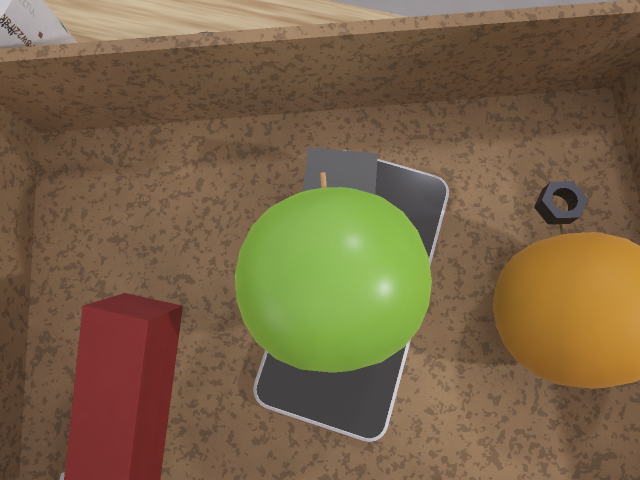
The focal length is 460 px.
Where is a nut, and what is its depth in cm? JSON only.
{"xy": [568, 194], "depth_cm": 23.1}
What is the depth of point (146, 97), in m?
0.26
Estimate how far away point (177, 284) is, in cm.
26.8
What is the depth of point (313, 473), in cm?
24.5
